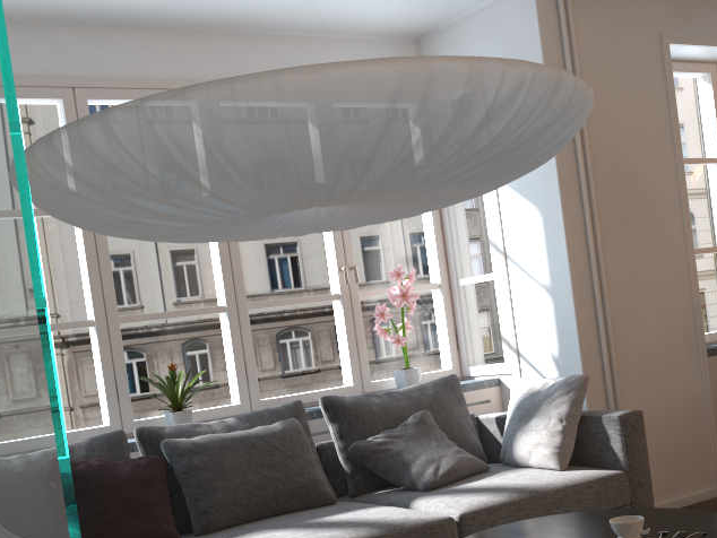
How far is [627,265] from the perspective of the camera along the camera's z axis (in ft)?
17.3

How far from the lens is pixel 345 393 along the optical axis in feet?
17.6

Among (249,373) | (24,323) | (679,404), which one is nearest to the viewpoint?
(24,323)

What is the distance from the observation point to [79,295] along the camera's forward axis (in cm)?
5391

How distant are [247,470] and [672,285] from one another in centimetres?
267

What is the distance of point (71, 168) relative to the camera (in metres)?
2.15

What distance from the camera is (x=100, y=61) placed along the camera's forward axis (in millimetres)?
4869

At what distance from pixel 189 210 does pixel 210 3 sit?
9.24 feet

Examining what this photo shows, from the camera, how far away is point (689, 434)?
5399 millimetres

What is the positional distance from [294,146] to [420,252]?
174ft

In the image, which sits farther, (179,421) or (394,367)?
(394,367)

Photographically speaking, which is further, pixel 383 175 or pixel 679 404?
pixel 679 404

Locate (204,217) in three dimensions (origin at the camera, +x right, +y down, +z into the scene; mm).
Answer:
(-361, -119, 2355)

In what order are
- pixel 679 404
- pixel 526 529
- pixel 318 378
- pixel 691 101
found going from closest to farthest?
pixel 526 529 < pixel 679 404 < pixel 691 101 < pixel 318 378

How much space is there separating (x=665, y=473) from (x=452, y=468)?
1541 mm

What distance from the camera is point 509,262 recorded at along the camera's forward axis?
5.42m

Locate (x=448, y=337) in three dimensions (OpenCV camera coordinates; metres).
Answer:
(0.52, 0.40, 5.79)

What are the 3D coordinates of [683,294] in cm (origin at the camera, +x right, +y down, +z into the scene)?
(176, 14, 550)

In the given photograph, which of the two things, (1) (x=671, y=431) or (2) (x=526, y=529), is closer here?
(2) (x=526, y=529)

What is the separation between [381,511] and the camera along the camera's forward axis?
390 centimetres

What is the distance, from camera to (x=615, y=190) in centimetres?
531

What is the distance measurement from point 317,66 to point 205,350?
2077 inches

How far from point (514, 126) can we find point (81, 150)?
0.91 metres
